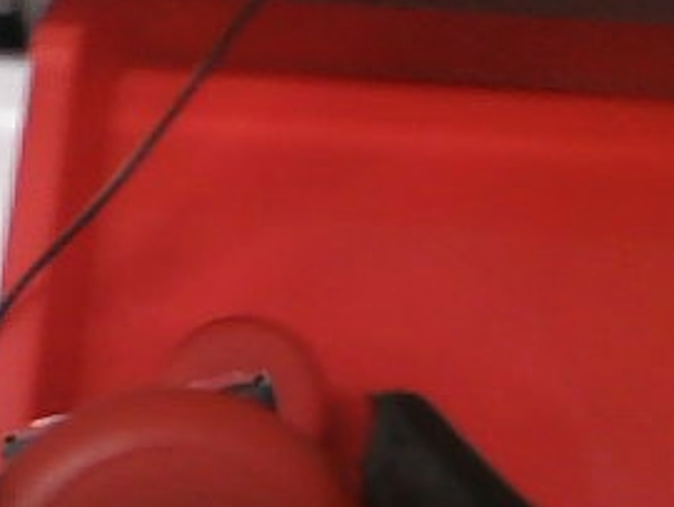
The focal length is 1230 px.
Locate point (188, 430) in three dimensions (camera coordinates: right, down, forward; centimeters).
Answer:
(-1.2, 1.4, 9.8)

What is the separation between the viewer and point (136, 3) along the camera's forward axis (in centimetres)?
35.0

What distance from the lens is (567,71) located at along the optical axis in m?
0.384

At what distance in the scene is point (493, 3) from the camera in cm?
33.7

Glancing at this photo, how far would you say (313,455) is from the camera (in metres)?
0.101

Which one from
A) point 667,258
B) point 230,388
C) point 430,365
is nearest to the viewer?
point 230,388

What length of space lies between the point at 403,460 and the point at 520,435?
0.256 meters

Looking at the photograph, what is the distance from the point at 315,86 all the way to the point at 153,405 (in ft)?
0.960

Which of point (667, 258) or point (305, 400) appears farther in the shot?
point (667, 258)

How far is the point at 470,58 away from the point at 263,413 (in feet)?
0.941

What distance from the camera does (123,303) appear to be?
13.82 inches

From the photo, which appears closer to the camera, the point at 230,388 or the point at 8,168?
the point at 230,388

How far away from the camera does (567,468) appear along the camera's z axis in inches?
13.85

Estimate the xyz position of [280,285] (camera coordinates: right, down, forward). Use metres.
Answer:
(-0.016, 0.009, 0.360)

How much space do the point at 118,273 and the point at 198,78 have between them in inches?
2.56

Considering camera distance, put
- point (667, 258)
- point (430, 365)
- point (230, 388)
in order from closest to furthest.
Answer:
1. point (230, 388)
2. point (430, 365)
3. point (667, 258)

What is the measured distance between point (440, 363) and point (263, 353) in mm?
95

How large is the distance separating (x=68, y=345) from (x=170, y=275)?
0.128ft

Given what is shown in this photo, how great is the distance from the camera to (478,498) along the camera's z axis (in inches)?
3.80

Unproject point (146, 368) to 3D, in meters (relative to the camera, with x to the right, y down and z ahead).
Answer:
(-0.053, 0.032, 0.345)

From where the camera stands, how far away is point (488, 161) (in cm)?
38.5

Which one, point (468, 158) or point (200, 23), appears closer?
point (200, 23)

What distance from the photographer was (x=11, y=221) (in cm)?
32.6
